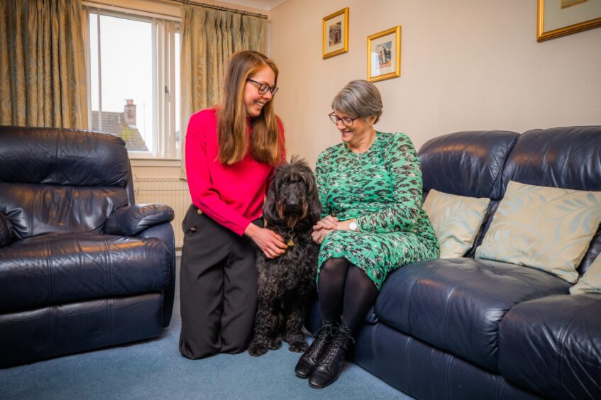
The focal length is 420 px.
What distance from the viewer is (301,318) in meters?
2.05

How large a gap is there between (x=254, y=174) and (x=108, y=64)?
3.13m

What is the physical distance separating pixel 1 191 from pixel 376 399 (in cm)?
239

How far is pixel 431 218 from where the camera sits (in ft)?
6.96

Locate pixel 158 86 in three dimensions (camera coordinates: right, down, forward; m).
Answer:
(-1.52, -1.22, 4.47)

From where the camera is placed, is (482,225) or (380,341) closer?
(380,341)

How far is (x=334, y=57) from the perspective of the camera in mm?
3814

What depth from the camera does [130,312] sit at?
2018mm

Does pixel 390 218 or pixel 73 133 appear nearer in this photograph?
pixel 390 218

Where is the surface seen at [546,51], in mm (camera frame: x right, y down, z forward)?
(1294, -781, 2201)

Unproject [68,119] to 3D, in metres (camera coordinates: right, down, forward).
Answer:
(-2.11, -0.73, 3.81)

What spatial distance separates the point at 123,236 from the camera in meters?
2.28

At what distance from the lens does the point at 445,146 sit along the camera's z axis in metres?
2.30

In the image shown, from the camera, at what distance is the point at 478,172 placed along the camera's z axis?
2.11m

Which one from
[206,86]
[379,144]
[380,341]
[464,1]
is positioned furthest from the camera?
[206,86]

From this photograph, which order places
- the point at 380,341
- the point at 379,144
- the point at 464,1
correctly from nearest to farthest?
the point at 380,341 < the point at 379,144 < the point at 464,1

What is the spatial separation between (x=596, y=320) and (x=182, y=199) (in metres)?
3.95

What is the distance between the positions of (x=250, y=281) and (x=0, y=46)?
325 centimetres

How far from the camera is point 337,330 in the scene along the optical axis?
1714mm

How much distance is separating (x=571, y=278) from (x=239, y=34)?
4.04 metres

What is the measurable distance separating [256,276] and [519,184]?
1269mm

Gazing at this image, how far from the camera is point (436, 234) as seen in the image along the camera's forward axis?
2.06 m

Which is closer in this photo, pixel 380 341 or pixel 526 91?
pixel 380 341
